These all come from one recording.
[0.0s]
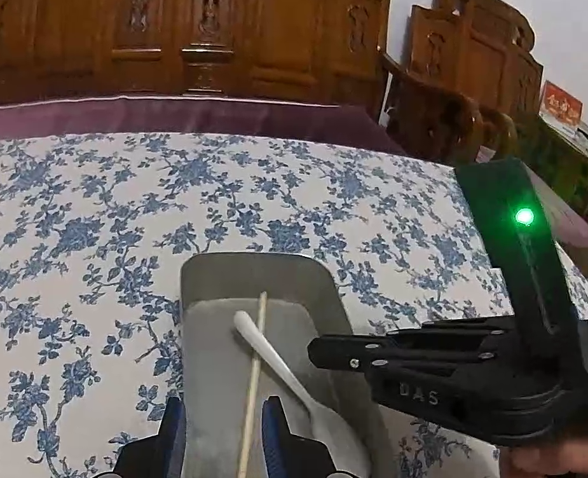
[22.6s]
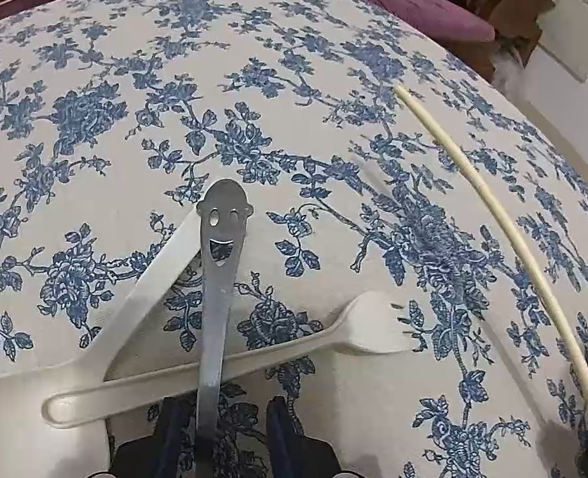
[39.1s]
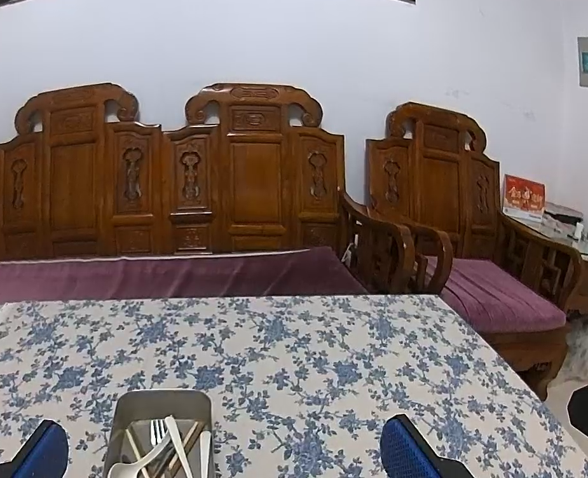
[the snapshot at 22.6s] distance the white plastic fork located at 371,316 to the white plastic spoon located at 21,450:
131 mm.
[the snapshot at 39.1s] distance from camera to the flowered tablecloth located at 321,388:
582 mm.
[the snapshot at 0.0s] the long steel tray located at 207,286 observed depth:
327 mm.
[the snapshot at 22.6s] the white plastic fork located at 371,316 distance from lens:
141 mm.
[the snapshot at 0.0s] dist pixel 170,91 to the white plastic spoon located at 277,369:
1097 mm.
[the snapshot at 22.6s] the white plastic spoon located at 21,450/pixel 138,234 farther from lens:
Pixel 138,234.
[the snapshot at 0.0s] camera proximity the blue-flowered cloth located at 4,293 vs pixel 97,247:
The blue-flowered cloth located at 4,293.
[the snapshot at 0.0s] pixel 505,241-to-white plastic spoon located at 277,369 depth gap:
153 mm.
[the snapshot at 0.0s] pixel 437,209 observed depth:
600 mm.
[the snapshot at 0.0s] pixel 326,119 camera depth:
1149 mm.
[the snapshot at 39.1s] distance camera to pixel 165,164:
1414 mm.
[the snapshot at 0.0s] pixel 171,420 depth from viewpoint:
100 mm.
